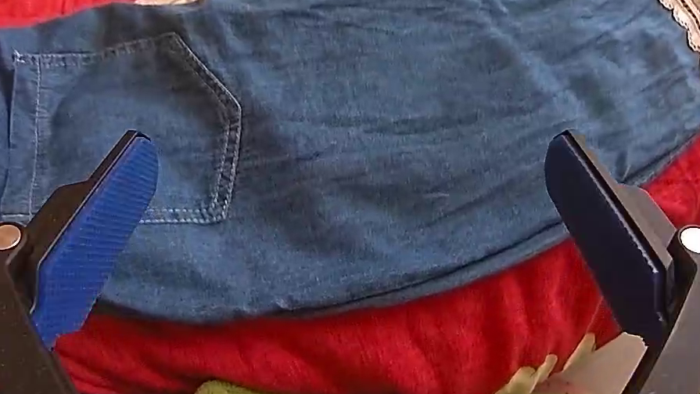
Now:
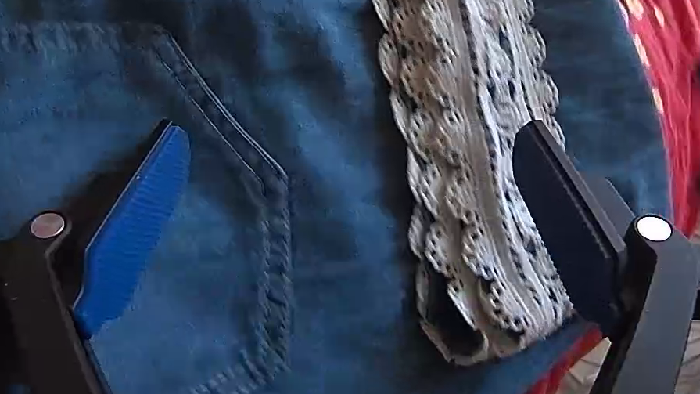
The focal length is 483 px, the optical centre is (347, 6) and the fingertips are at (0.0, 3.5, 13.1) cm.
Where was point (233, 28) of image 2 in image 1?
[212, 32]
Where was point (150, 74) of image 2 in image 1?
[170, 59]
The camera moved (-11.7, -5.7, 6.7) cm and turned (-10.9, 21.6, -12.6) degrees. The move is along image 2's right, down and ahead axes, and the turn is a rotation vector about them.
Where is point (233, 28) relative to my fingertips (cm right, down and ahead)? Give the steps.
Match in image 1: (212, 32)
Lens distortion: small
Without the rotation = (212, 32) rotated by (10.9, -21.6, 12.6) degrees = (-15, -126)
Disparity in x = -15 - 233 = -248 px
Pixels from centre = -15 - 347 = -362 px
Depth = (focal length * move right - pixels from centre * move ahead) / disparity = (483 * (-11.7) - (-362) * 6.7) / (-248) = (-5651.1 - (-2425.4)) / (-248) = -3225.7 / (-248) = 13.0 cm
Right of the camera = (x - centre x) * depth / focal length = (233 - 347) * 13.0 / 483 = -3.1 cm
Down from the camera = (y - centre y) * depth / focal length = (28 - 6) * 13.0 / 483 = 0.6 cm
From the fingertips = (right, down, depth) - fingertips = (-3.1, 0.6, 13.0) - (0.0, 3.5, 13.1) = (-3.1, -2.9, -0.1) cm
Between the fingers? no
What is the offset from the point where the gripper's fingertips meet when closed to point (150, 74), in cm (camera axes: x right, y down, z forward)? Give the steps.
Match in image 1: (170, 59)
Lens distortion: small
Without the rotation = (170, 59) rotated by (10.9, -21.6, 12.6) degrees = (-83, -106)
Disparity in x = -83 - 150 = -233 px
Pixels from centre = -83 - 347 = -430 px
Depth = (focal length * move right - pixels from centre * move ahead) / disparity = (483 * (-11.7) - (-430) * 6.7) / (-233) = (-5651.1 - (-2881)) / (-233) = -2770.1 / (-233) = 11.9 cm
Right of the camera: about -5.2 cm
Down from the camera: about 1.8 cm
From the fingertips = (right, down, depth) - fingertips = (-5.2, 1.8, 11.9) - (0.0, 3.5, 13.1) = (-5.2, -1.7, -1.2) cm
Between the fingers? no
